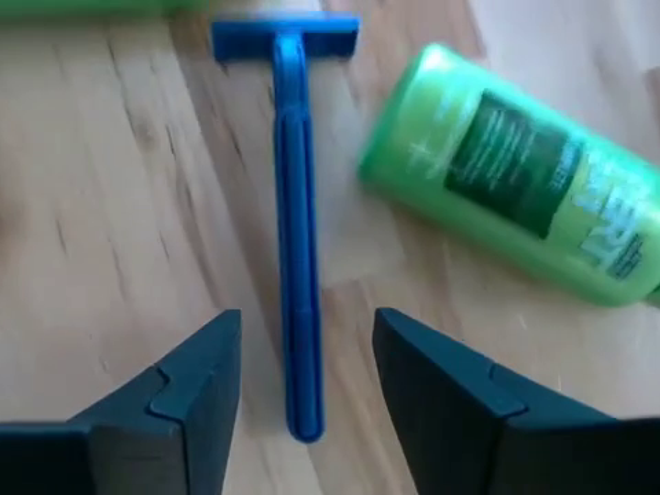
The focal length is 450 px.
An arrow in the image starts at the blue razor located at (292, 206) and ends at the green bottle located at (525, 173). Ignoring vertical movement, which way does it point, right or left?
right
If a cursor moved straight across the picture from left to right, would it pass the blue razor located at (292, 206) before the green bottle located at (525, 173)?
yes
